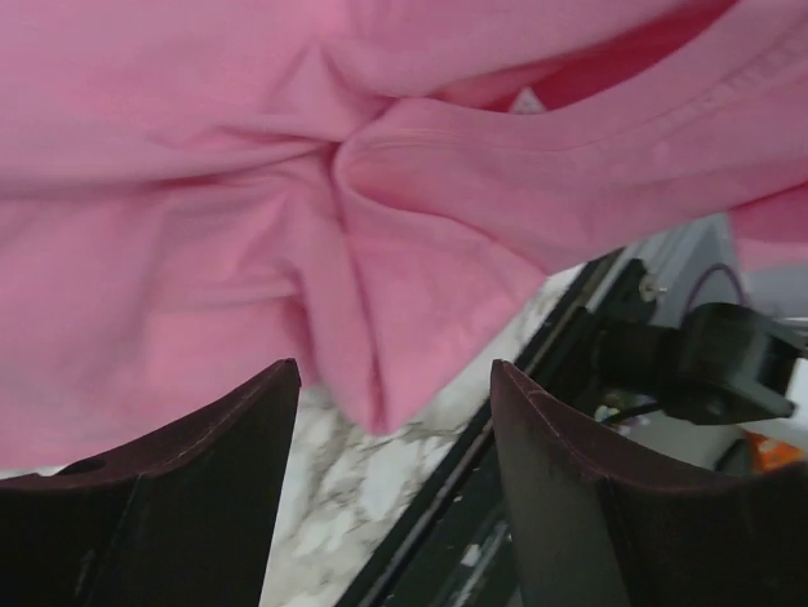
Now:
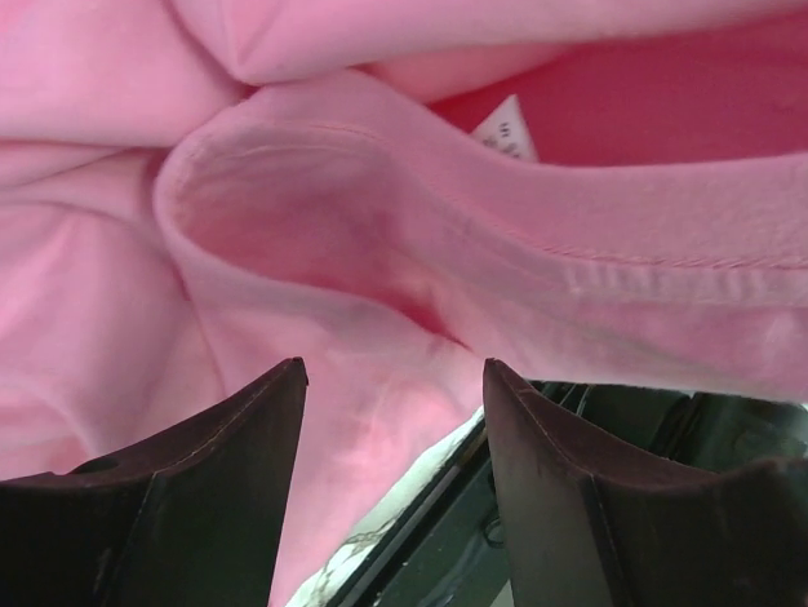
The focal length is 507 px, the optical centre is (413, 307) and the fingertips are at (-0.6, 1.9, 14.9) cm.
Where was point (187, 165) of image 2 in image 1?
[349, 154]
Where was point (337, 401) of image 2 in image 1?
[433, 298]
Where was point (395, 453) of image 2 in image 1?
[473, 337]
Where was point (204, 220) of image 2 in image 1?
[356, 179]
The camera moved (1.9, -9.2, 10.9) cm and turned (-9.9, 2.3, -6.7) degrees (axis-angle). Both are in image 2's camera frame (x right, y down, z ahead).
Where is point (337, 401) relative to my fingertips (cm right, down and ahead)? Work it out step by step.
In image 1: (433, 298)
Lens distortion: small
Corrected for the turn = (433, 298) rotated by (9.9, -2.3, 6.7) degrees = (419, 211)
Shift in y = 211 − 401 = -190 px
Pixels from centre = 211 − 307 = -96 px
Depth = (focal length × move down − pixels from centre × move ahead) ÷ shift = (507 × (-9.2) − (-96) × 10.9) ÷ (-190) = (-4664.4 − (-1046.4)) ÷ (-190) = -3618 ÷ (-190) = 19.0 cm
Right of the camera = (x − centre x) × depth ÷ focal length = (337 − 413) × 19.0 ÷ 507 = -2.8 cm
Down from the camera = (y − centre y) × depth ÷ focal length = (401 − 307) × 19.0 ÷ 507 = 3.5 cm
Offset = (right, down, depth) − fingertips = (-2.8, 3.5, 19.0) − (-0.6, 1.9, 14.9) = (-2.2, 1.6, 4.1) cm
Between the fingers? no
